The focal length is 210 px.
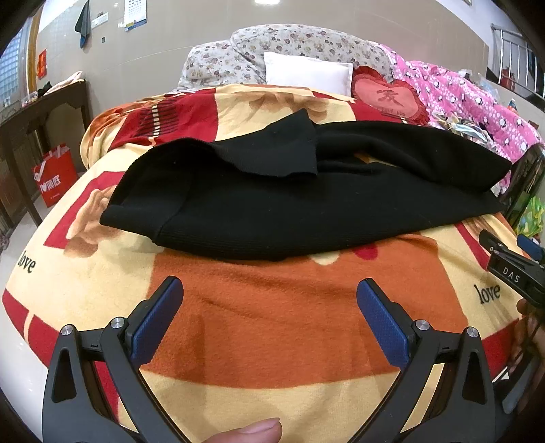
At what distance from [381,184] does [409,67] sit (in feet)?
3.93

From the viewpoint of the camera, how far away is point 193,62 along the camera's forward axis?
0.73m

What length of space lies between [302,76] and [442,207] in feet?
2.56

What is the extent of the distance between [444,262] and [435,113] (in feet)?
3.65

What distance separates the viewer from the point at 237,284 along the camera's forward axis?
0.441 feet

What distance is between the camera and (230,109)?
334 mm

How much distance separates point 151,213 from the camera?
138 mm

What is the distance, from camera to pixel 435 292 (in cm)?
13.1

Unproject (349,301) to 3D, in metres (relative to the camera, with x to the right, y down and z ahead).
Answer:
(0.054, 0.054, 0.129)

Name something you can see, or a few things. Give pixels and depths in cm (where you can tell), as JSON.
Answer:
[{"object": "red heart cushion", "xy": [388, 98], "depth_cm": 71.8}, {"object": "dark wooden table", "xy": [41, 115]}, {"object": "white pillow", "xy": [306, 71], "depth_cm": 71.3}]

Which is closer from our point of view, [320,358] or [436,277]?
[320,358]

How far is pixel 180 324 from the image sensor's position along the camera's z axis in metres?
0.11

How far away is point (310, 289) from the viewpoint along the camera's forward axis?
135 millimetres

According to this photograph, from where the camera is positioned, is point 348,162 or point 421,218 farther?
point 348,162

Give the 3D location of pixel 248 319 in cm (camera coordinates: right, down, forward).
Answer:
(-1.3, 6.0, 11.9)

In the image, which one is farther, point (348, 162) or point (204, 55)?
point (204, 55)

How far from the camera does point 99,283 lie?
0.393 ft

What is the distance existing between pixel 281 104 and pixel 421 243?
12.24 inches
